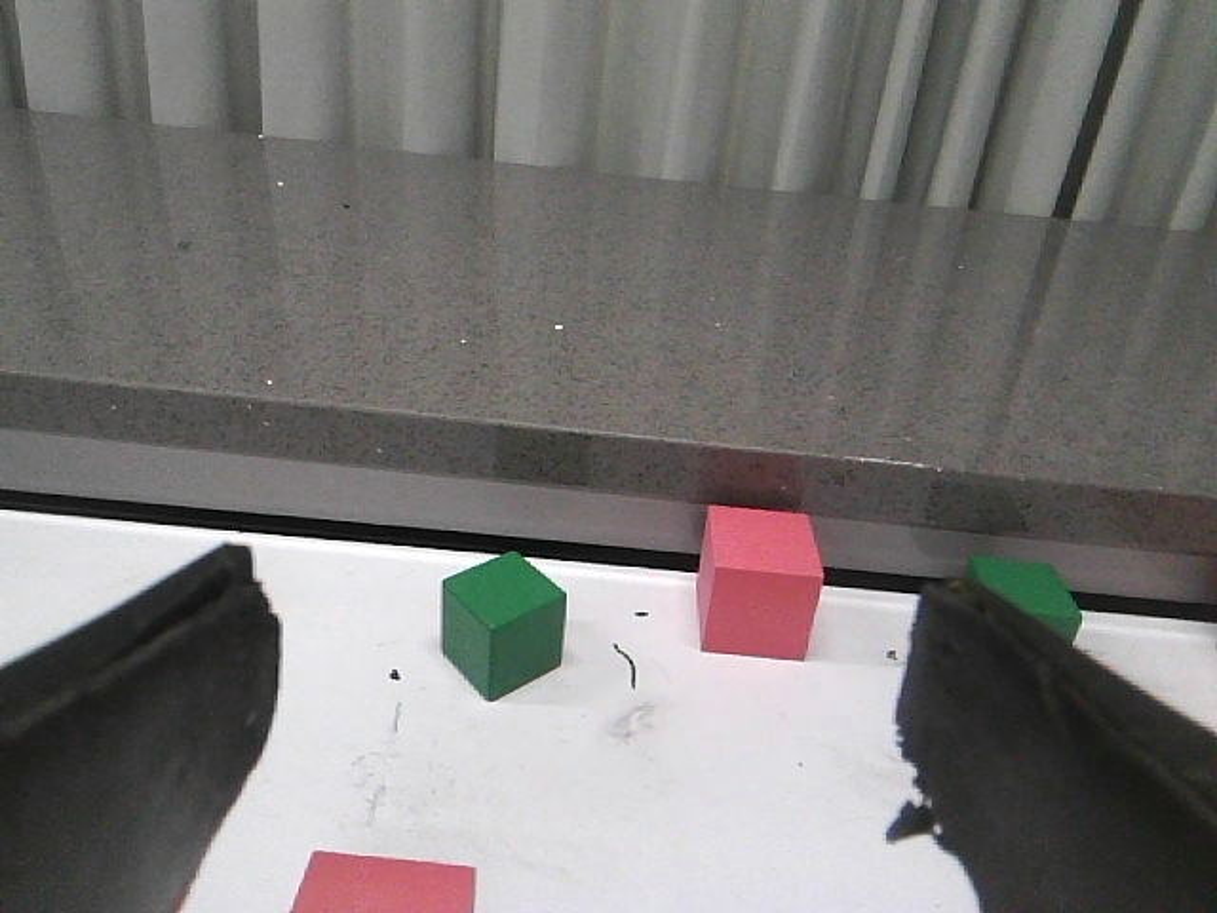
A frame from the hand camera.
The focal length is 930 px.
Is the green cube at 504,609 too wide for a parallel gripper with a 10 cm stroke?
[A] No [B] Yes
A
Horizontal direction for moving the pink cube at 763,571 to the green cube at 504,609? (left/right)
[A] left [B] right
A
